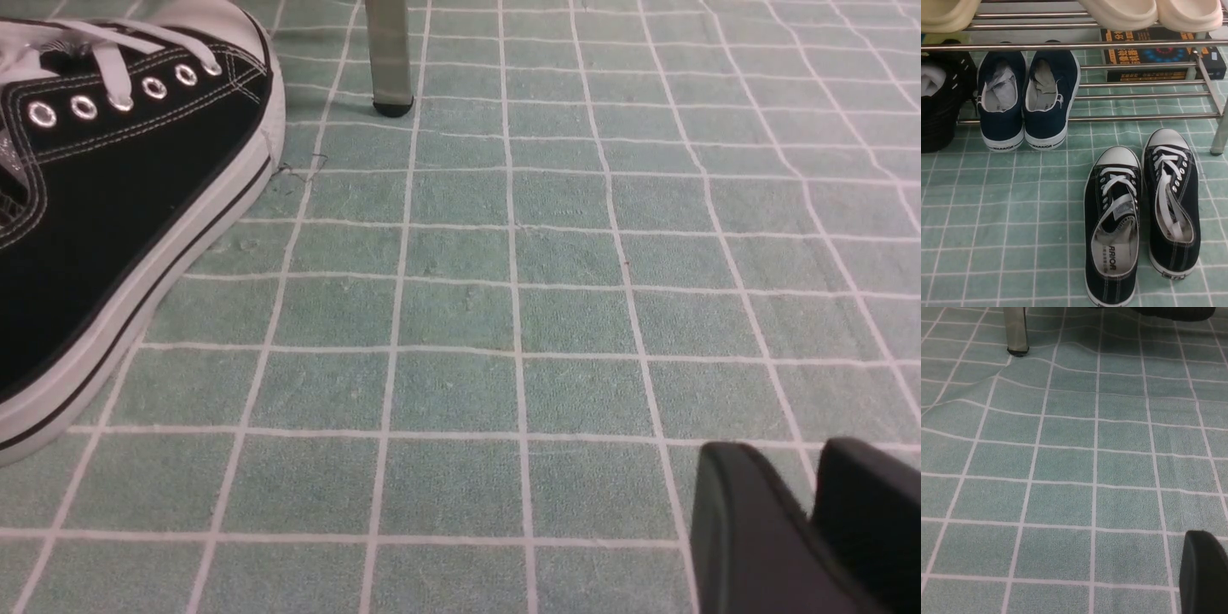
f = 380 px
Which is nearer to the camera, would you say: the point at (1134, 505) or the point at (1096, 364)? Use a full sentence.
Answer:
Of the point at (1134, 505) and the point at (1096, 364), nearest the camera position is the point at (1134, 505).
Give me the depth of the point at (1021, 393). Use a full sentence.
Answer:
The camera is separated from the point at (1021, 393) by 385 mm.
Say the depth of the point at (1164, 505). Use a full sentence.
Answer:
Relative to the camera, the point at (1164, 505) sits at a depth of 298 mm.
